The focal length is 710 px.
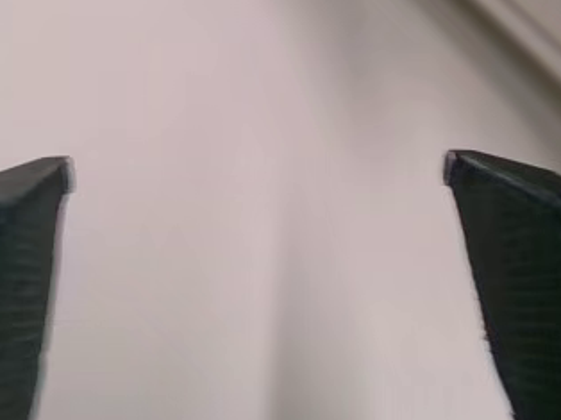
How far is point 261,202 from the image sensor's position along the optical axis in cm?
19.8

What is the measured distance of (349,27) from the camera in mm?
267

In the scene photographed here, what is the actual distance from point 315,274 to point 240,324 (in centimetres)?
2.4

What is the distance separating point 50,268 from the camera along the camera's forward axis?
8.9 centimetres

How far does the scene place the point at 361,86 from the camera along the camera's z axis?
24.0 cm

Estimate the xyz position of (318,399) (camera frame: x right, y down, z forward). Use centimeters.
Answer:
(0.8, 4.0, 15.6)

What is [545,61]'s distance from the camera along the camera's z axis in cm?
23.8

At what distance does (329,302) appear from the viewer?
0.175 meters

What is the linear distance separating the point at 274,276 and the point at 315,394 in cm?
3.3

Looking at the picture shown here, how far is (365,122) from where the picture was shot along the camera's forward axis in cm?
22.7

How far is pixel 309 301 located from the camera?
0.574 feet

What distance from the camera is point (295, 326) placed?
6.67 inches

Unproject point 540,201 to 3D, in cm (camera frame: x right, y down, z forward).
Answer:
(2.8, -0.1, 7.8)

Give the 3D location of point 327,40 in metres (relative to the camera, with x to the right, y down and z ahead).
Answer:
(0.018, -0.063, 0.260)

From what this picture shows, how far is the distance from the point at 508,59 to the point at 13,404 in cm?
22.4

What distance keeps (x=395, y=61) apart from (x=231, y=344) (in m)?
0.131
